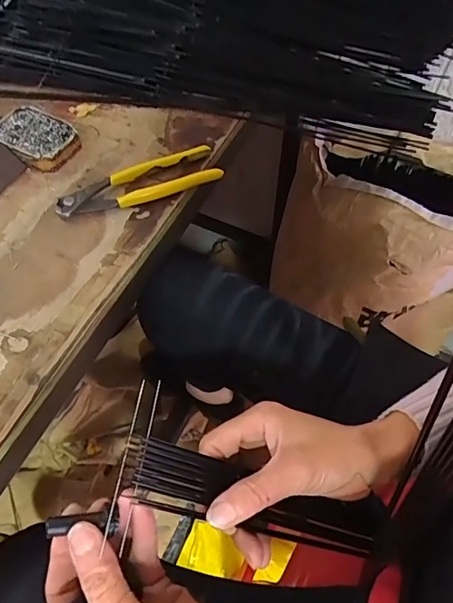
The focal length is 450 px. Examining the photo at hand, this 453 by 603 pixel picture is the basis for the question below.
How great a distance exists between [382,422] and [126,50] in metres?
0.494

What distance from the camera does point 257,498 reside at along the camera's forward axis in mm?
272

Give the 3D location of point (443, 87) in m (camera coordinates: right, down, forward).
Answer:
(0.307, -0.303, 0.628)

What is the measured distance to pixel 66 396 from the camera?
0.982m

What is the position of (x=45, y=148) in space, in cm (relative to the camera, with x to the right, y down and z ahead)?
(-18.8, -16.0, 45.7)

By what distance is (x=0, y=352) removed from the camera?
0.363 metres

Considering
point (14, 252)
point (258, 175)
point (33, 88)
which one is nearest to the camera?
point (14, 252)

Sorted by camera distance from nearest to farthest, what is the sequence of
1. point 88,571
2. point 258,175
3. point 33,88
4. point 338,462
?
point 88,571 < point 338,462 < point 33,88 < point 258,175

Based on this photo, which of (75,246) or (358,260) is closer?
(75,246)

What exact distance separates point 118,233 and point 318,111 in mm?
273

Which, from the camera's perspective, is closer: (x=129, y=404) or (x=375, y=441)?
(x=375, y=441)

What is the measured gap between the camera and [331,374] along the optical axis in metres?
0.451

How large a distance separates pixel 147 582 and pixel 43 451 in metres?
0.840

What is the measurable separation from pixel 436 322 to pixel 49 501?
89.3 centimetres

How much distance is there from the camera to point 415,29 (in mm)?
588

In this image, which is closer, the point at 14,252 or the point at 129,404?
the point at 14,252

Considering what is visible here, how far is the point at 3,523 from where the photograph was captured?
92.9 cm

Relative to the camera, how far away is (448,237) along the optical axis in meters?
0.583

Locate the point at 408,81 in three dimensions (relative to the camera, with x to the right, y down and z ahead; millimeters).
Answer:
(214, -259, 521)

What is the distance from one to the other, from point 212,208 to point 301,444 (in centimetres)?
86.8

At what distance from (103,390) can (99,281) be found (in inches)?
25.27

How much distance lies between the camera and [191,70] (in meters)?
0.512

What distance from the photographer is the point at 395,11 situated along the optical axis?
54.6 cm
